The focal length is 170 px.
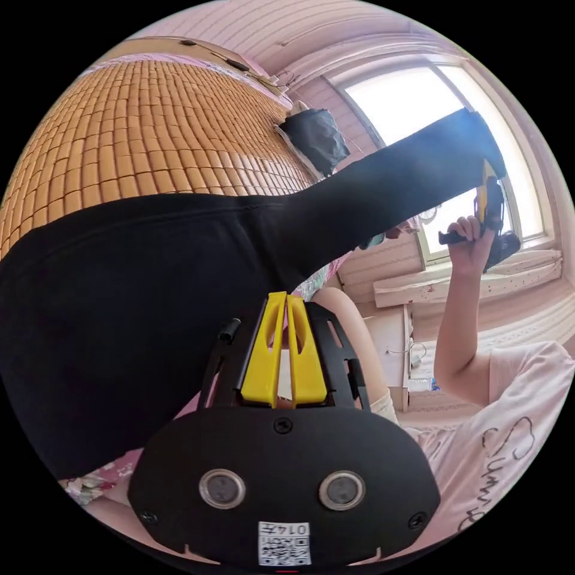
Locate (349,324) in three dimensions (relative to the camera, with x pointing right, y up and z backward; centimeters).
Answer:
(13.7, -7.0, -36.6)

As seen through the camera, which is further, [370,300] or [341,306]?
[370,300]

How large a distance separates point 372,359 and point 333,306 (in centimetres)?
15.0

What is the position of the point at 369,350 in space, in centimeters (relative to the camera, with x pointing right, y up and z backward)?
(17.6, -12.6, -33.5)

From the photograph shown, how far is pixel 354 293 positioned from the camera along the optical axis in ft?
6.19

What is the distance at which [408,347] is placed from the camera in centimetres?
96.0

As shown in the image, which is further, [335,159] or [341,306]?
[335,159]

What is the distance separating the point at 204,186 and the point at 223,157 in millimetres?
98

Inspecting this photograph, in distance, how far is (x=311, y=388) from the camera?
63mm

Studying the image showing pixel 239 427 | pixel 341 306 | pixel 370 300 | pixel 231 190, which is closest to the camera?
pixel 239 427

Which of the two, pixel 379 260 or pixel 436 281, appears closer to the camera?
pixel 436 281

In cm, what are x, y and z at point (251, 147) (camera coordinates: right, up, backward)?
(-9.3, 35.4, -30.9)

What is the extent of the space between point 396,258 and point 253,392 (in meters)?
1.78

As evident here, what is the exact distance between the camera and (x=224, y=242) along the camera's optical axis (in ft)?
0.66

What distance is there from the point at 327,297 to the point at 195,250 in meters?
0.32

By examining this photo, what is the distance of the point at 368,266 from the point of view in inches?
65.09

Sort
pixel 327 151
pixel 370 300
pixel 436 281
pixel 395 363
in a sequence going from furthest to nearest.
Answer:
pixel 370 300
pixel 436 281
pixel 395 363
pixel 327 151

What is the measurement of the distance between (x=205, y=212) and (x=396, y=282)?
1.69 metres

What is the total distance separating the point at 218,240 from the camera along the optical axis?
0.644ft

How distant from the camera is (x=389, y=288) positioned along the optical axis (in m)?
1.47

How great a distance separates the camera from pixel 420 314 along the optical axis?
4.579 feet

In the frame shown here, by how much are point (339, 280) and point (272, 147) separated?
174.3 cm

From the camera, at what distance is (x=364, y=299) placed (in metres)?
1.84
